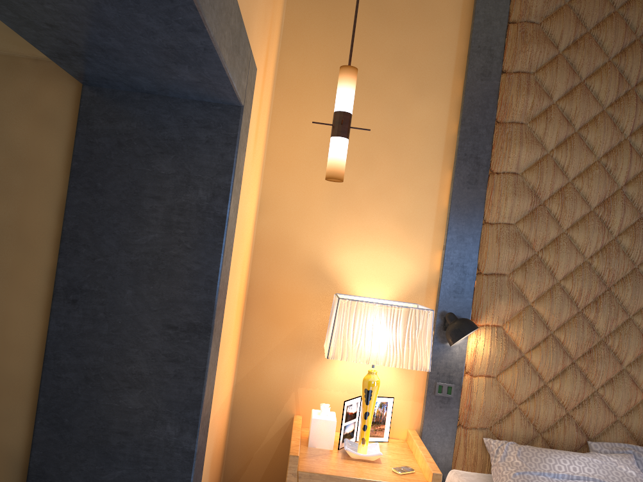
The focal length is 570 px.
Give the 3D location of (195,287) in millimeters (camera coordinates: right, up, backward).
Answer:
(-455, -168, -2047)

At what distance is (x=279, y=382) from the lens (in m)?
3.27

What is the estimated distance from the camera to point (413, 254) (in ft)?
10.9

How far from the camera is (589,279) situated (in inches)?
127

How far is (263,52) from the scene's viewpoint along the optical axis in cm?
271

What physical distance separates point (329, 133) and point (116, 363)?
1.85m

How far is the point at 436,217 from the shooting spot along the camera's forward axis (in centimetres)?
332

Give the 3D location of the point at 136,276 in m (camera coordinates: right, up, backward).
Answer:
(-0.67, -0.13, -2.04)

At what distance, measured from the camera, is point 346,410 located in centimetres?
297

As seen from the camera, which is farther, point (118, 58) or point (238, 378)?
point (238, 378)

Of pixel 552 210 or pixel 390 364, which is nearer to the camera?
pixel 390 364

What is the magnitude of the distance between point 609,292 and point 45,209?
9.64 ft

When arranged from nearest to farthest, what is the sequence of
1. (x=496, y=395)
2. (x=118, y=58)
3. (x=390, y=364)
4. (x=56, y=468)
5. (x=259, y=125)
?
(x=118, y=58), (x=56, y=468), (x=390, y=364), (x=259, y=125), (x=496, y=395)

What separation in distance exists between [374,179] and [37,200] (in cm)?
184

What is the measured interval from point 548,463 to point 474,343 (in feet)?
2.34

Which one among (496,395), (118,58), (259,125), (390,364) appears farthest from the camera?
(496,395)

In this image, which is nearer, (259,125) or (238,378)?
(259,125)

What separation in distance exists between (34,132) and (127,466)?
1.26 meters

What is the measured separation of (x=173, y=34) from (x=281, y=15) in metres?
1.96

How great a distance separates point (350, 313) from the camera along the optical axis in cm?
271

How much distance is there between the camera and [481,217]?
129 inches

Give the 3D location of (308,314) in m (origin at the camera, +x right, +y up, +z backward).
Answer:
(-0.07, -0.43, -3.29)

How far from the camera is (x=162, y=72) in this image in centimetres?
180
